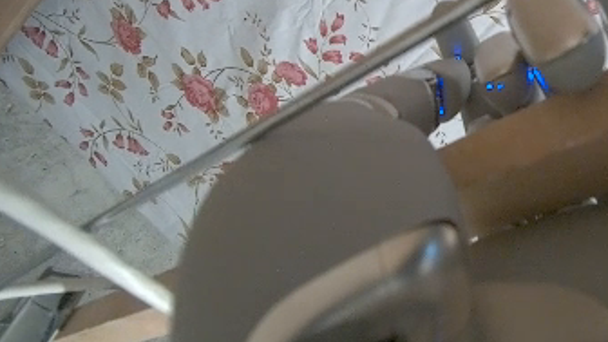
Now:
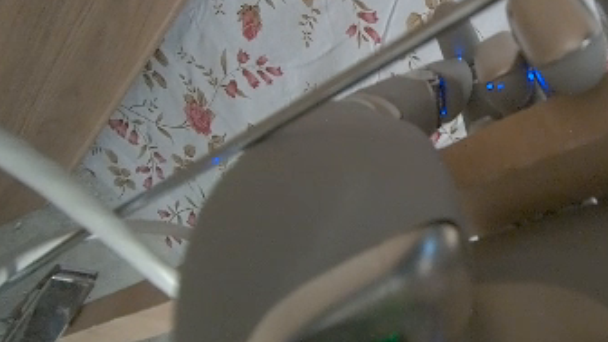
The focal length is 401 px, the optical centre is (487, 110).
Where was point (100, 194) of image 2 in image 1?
[13, 106]
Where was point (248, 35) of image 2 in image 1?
out of view
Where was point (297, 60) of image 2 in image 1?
out of view
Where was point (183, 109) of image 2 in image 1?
[110, 24]
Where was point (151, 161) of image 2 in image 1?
[72, 77]
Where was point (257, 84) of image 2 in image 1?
[193, 7]
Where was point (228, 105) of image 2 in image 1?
[161, 26]
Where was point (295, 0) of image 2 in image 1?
out of view
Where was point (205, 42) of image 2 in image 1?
out of view
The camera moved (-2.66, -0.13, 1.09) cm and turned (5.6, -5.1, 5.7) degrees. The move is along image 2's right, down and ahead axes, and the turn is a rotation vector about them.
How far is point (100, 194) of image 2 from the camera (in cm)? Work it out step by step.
In image 1: (13, 106)
Lens distortion: small, but non-square pixels can throw off triangulation
Depth ≈ 69.2 cm
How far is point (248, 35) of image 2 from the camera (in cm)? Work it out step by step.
In image 1: out of view, so can't triangulate
Depth ≈ 51.8 cm
